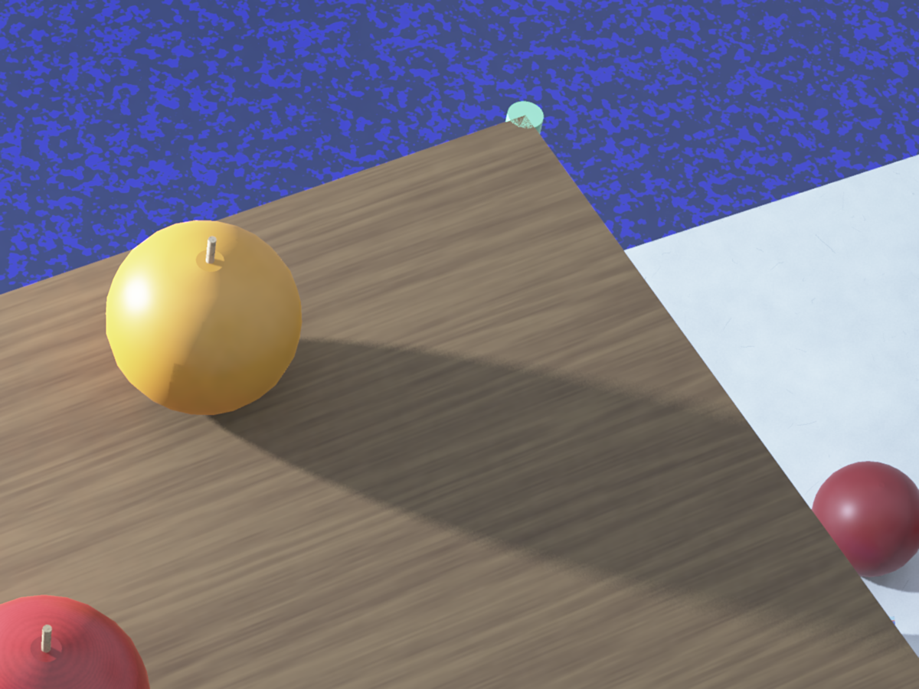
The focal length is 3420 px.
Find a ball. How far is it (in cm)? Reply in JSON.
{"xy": [871, 516], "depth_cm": 164.8}
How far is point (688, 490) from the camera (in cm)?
108.0
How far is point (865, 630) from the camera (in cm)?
105.5
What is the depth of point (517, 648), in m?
1.035
